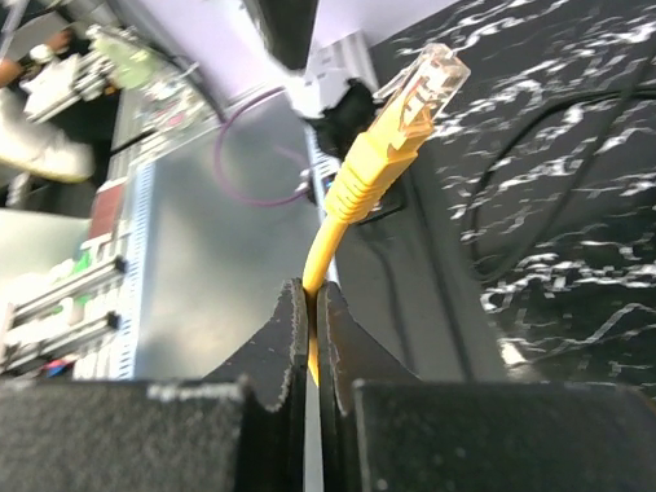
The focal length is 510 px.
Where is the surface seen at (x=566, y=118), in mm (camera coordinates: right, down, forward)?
(290, -155, 612)

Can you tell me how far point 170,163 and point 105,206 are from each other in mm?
163

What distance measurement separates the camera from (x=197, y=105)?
949 millimetres

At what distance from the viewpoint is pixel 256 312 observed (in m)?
0.692

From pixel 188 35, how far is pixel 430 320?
627 millimetres

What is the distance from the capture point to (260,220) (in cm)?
77.4

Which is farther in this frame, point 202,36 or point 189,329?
point 202,36

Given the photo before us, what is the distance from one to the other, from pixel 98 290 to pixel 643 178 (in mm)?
824

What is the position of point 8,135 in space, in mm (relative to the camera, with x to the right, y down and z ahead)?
(-807, -279, 1247)

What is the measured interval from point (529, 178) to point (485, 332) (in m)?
0.195

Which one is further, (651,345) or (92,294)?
(92,294)

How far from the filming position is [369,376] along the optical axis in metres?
0.081

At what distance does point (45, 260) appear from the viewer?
3.415 ft

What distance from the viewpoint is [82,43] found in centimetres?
115.6

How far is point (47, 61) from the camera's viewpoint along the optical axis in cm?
114.6

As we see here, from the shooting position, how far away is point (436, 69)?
0.315 ft

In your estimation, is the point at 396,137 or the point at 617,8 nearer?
the point at 396,137

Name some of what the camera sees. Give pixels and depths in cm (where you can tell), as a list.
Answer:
- plug (419,97): 9.9 cm
- yellow cable (342,214)
